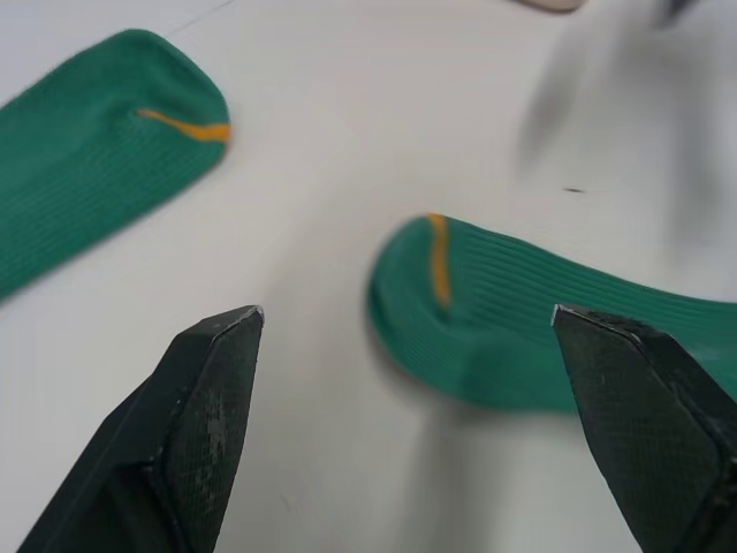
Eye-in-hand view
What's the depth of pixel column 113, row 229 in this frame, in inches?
Looking through the camera, pixel column 113, row 229 is about 6.5 inches away.
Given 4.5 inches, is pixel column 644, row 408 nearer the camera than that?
yes
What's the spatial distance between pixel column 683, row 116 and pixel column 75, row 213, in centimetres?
Taking depth into account, pixel column 683, row 116 and pixel column 75, row 213 are 29.1 centimetres apart.
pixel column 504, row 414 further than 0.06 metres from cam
yes
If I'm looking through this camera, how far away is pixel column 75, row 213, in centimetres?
Pixel column 75, row 213 sits 16.3 centimetres from the camera.
